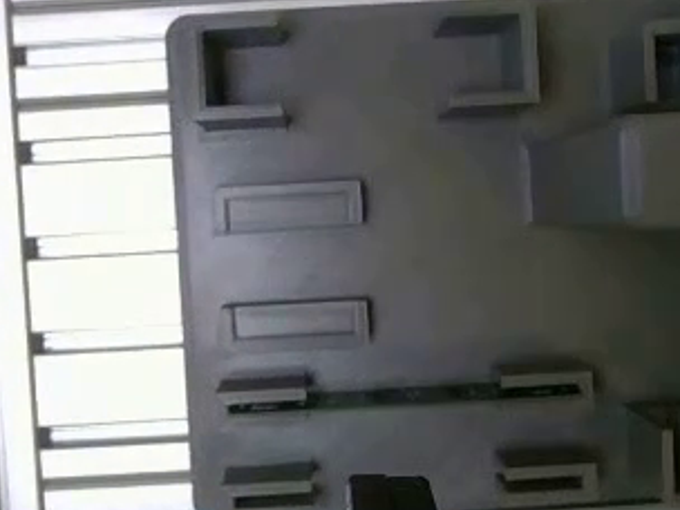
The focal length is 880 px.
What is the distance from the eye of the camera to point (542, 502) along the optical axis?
0.348m

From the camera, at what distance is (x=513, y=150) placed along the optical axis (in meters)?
0.356

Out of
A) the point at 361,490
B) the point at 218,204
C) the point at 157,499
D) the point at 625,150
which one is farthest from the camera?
the point at 157,499

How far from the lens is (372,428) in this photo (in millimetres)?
359

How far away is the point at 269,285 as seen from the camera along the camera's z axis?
13.97 inches

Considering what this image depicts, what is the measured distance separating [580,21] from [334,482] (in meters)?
0.212

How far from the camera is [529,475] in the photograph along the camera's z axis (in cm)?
34.4

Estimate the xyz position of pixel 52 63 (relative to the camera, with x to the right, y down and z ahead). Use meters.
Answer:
(-0.119, -0.079, 0.359)

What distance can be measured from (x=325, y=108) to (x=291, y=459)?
0.143 meters

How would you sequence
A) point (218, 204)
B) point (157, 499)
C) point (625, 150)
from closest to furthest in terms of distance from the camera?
point (625, 150)
point (218, 204)
point (157, 499)

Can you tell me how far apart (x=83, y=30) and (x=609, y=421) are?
0.269 meters

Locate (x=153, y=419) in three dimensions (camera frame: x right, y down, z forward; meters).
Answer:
(-0.077, 0.068, 0.365)

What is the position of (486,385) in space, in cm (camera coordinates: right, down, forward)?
(5.9, 5.3, 36.0)

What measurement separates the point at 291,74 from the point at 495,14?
84 mm

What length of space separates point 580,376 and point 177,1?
0.220 m

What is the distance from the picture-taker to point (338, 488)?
0.361m

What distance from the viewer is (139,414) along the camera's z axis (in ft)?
1.197

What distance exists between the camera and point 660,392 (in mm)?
365

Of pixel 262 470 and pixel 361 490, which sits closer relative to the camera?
pixel 361 490

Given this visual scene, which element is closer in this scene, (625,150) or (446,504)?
(625,150)

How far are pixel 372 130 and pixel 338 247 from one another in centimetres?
4.9

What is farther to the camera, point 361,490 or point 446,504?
point 446,504

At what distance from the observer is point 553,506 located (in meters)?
0.373
